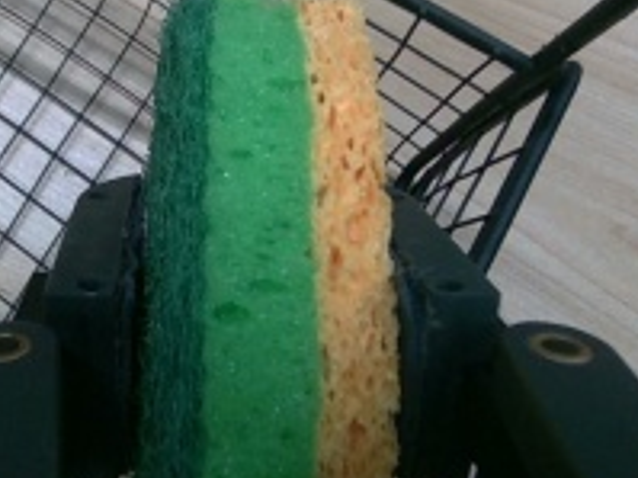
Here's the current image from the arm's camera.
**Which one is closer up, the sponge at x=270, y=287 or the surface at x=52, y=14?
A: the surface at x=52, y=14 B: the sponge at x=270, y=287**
B

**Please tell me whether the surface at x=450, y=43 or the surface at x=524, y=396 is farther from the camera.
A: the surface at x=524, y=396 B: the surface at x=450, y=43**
B

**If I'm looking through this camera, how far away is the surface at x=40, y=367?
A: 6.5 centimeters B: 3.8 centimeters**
A

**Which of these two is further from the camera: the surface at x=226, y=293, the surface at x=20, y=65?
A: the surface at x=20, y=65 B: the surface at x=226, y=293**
A

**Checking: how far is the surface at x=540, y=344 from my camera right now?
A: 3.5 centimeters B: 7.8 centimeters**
B

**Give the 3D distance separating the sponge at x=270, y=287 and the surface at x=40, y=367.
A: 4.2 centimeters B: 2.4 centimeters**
B

